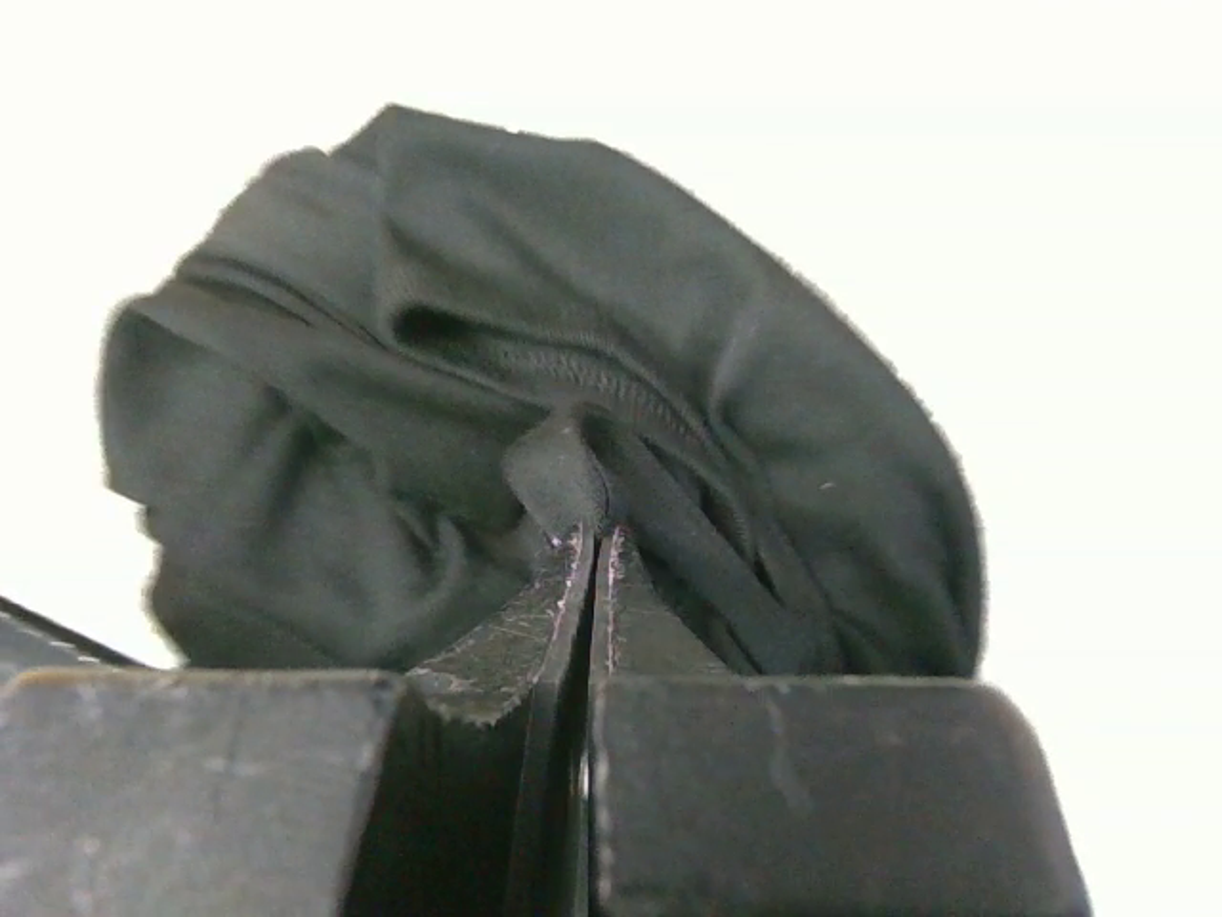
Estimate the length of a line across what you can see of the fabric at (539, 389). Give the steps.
True span ≈ 22.0 cm
Edges: (102, 383), (909, 395)
Span in the image = sqrt((909 - 102)^2 + (395 - 383)^2) = 807 px
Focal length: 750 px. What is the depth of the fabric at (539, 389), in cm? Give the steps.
Distance = focal length * true span / span in the image = 750 * 22.0 / 807 = 20.4 cm
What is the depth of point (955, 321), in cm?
20.1
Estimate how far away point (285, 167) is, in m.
0.226
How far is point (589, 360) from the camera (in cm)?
20.3
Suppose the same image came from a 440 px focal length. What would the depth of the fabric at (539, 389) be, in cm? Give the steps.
Distance = focal length * true span / span in the image = 440 * 22.0 / 807 = 12.0 cm
